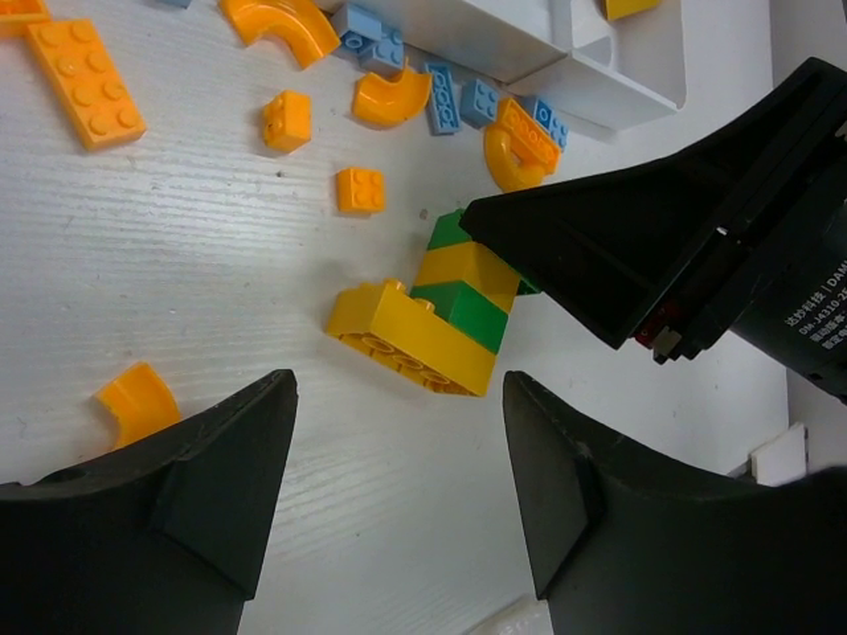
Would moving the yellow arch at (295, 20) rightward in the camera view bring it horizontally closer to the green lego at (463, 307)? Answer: yes
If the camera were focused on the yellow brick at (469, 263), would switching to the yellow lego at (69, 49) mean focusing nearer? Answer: yes
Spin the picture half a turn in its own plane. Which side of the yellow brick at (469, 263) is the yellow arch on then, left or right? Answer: right
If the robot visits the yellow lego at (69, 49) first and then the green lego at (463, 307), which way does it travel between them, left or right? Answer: right
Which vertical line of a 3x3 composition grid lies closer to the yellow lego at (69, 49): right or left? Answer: left
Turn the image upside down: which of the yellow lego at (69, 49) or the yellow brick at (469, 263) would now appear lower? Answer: the yellow lego
